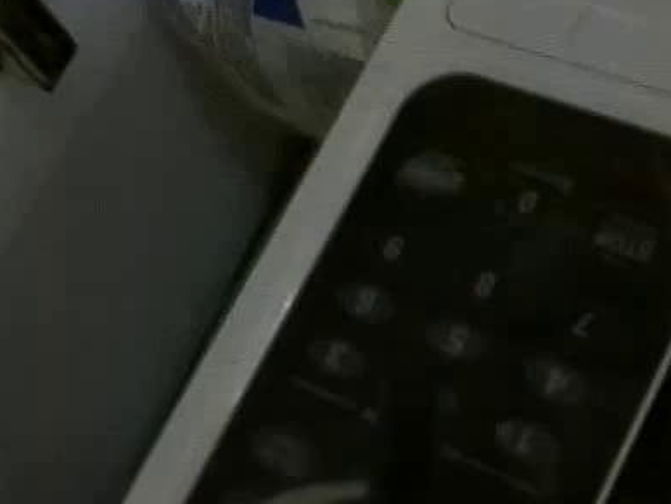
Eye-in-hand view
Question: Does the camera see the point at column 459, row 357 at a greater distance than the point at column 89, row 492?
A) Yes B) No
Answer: B)

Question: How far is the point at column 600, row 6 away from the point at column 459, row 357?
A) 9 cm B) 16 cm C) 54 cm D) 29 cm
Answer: A)

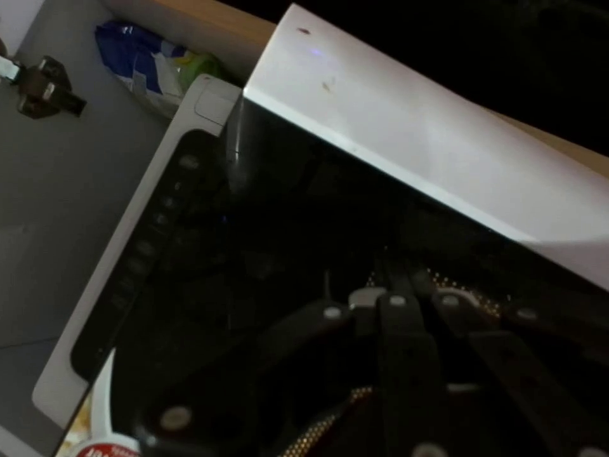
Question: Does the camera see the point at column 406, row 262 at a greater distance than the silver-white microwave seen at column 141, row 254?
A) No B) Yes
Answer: A)

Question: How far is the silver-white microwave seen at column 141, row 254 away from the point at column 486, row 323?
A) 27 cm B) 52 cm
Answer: A)

